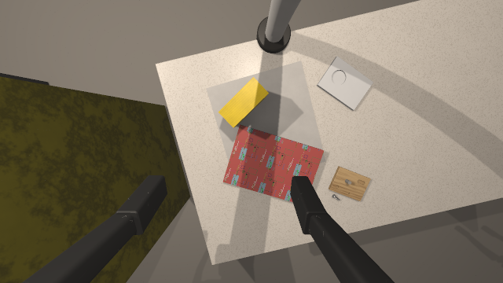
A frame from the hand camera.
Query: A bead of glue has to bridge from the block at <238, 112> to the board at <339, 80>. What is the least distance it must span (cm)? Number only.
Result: 15.1
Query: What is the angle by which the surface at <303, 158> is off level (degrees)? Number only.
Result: 0
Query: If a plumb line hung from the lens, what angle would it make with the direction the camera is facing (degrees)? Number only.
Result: 6
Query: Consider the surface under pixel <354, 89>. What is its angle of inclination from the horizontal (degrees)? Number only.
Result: 0
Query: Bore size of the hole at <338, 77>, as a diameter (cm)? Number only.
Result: 4.1
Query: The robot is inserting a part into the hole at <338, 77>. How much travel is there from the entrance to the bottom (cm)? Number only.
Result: 0.5
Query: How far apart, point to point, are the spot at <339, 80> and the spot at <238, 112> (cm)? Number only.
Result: 31.2
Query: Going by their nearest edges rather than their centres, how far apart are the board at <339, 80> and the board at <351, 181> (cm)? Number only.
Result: 16.6
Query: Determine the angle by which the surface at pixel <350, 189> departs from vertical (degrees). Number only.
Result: 89
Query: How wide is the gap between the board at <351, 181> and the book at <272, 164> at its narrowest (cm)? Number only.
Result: 6.1
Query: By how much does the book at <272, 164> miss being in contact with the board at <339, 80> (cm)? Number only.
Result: 14.1
